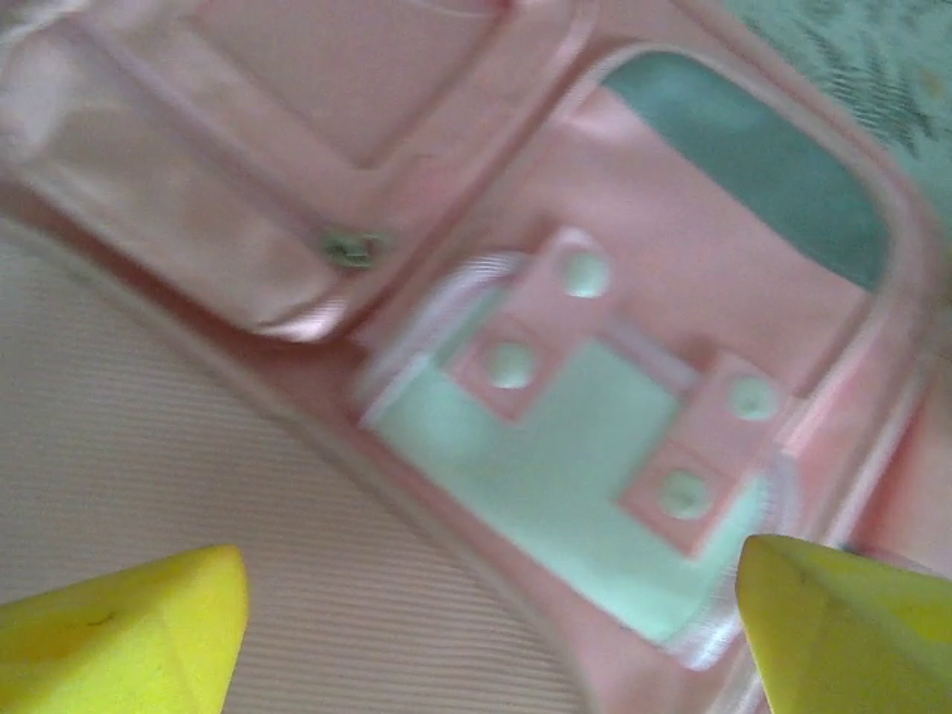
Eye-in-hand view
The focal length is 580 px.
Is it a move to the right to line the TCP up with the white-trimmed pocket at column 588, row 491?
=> Yes
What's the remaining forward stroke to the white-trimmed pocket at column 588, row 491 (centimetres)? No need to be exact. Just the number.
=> 6
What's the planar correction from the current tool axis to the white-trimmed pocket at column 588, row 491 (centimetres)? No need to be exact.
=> 3 right / 3 down
